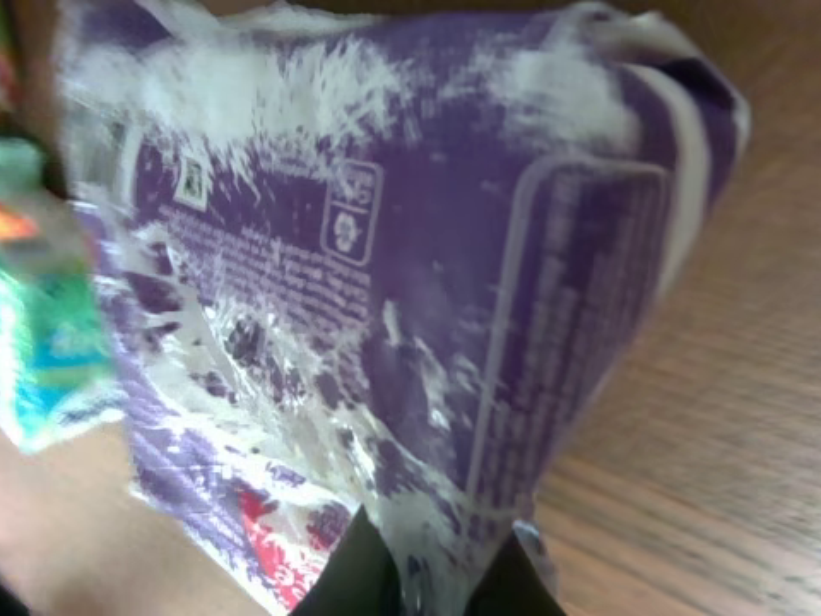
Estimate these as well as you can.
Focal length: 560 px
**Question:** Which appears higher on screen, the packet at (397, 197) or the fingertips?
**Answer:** the packet at (397, 197)

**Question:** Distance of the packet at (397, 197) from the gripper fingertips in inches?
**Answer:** approximately 2.1 in

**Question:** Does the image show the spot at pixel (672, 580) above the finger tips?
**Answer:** no

